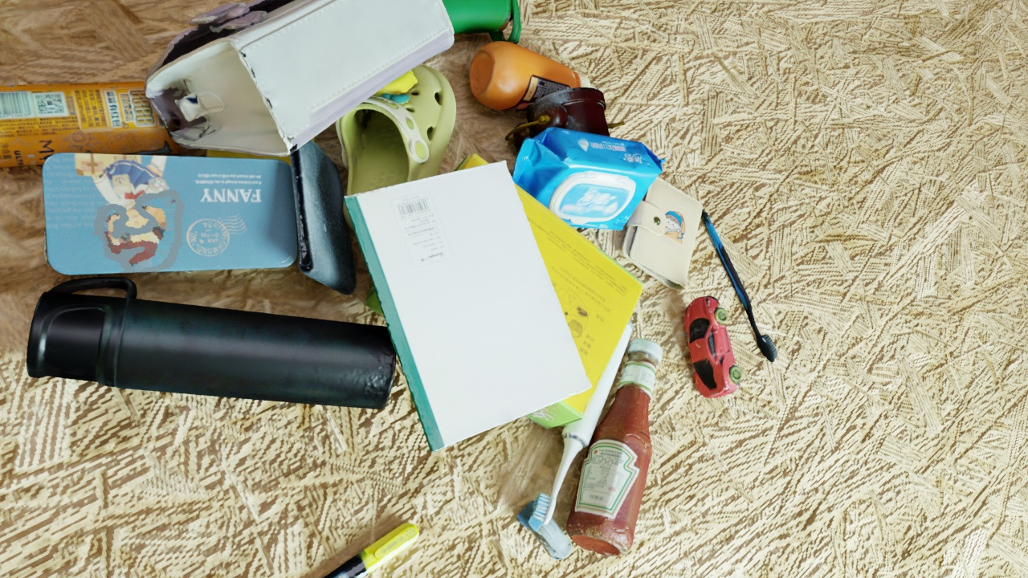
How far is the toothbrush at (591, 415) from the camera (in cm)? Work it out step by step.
Edges: (631, 322), (531, 527)
Real size parallel to the image plane: about 20.9 cm
Size in the image = sqrt((631 - 531)^2 + (527 - 322)^2) = 228 px
Focal length: about 740 px
Depth = focal length * real size / size in the image = 740 * 20.9 / 228 = 67.8 cm
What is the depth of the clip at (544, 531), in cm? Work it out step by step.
Edges: (528, 502), (571, 553)
Real size parallel to the image plane: about 5.8 cm
Size in the image = sqrt((571 - 528)^2 + (553 - 502)^2) = 67 px
Depth = focal length * real size / size in the image = 740 * 5.8 / 67 = 64.1 cm
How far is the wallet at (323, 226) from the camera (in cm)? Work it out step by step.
Edges: (316, 144), (327, 286)
Real size parallel to the image plane: about 11.6 cm
Size in the image = sqrt((327 - 316)^2 + (286 - 144)^2) = 142 px
Depth = focal length * real size / size in the image = 740 * 11.6 / 142 = 60.5 cm
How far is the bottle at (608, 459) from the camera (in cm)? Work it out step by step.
Edges: (647, 339), (595, 551)
Real size parallel to the image plane: about 20.2 cm
Size in the image = sqrt((647 - 595)^2 + (551 - 339)^2) = 218 px
Depth = focal length * real size / size in the image = 740 * 20.2 / 218 = 68.6 cm
